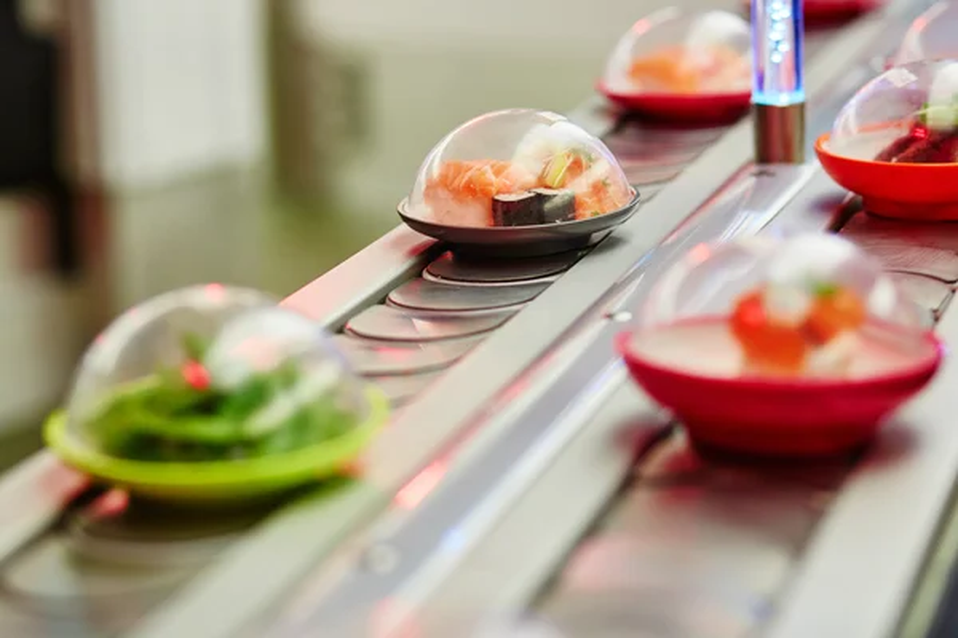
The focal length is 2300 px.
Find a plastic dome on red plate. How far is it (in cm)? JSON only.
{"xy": [779, 346], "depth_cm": 105.2}
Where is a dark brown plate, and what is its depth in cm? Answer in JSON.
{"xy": [522, 233], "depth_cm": 134.5}
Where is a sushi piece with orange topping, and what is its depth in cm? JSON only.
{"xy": [797, 329], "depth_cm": 105.4}
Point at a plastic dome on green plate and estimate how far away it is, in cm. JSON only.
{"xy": [214, 399], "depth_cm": 102.6}
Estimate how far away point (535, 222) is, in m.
1.353
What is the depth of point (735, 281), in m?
1.098
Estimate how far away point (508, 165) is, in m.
1.374
